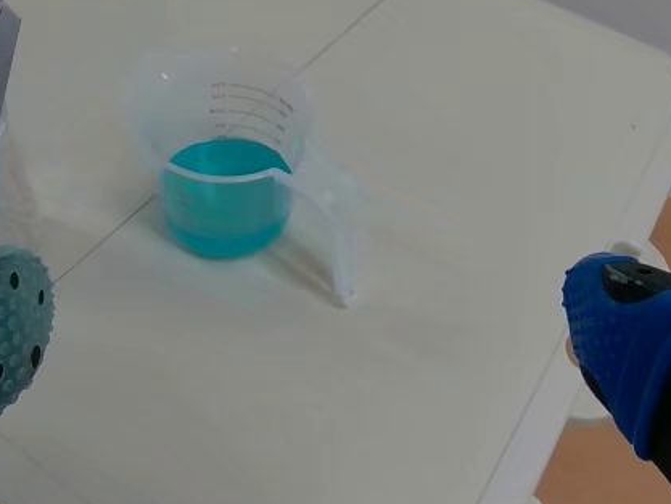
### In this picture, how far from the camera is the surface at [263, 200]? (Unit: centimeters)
32.7 centimeters, roughly.

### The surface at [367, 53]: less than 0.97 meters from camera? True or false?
True

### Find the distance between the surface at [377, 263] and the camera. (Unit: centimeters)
37.4 centimeters.

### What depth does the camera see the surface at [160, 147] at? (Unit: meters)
It's 0.362 meters away.

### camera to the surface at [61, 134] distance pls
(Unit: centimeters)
Maybe 41.6 centimeters.

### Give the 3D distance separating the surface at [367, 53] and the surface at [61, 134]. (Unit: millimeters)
It's about 226 millimeters.

